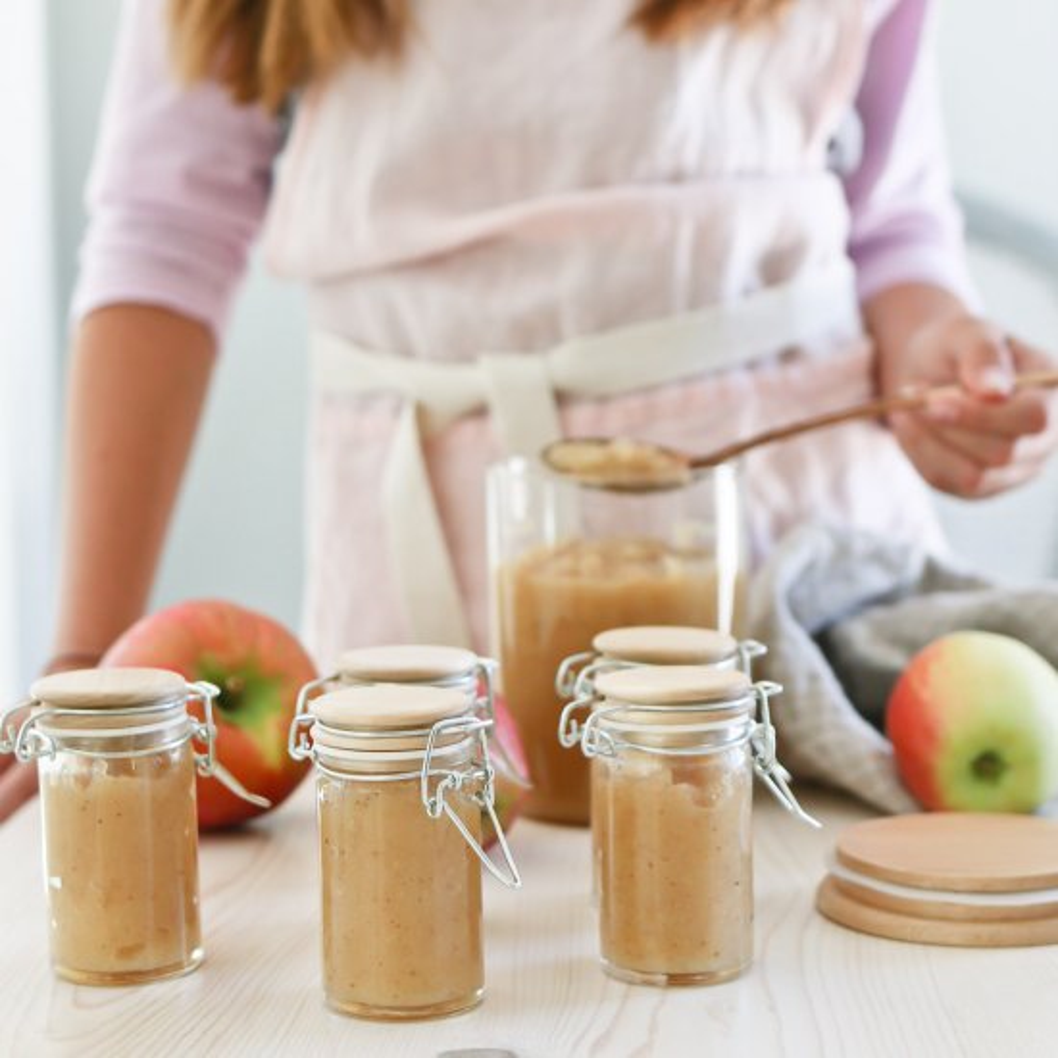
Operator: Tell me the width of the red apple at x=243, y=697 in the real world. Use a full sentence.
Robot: From the image, the width of the red apple at x=243, y=697 is estimated at 3.1 inches.
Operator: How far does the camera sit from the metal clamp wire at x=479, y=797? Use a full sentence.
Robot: From where the picture was taken, the metal clamp wire at x=479, y=797 is about 31.1 inches away.
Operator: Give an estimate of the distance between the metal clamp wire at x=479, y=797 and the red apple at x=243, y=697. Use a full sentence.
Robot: The 3D distance between the metal clamp wire at x=479, y=797 and the red apple at x=243, y=697 comes to 7.5 inches.
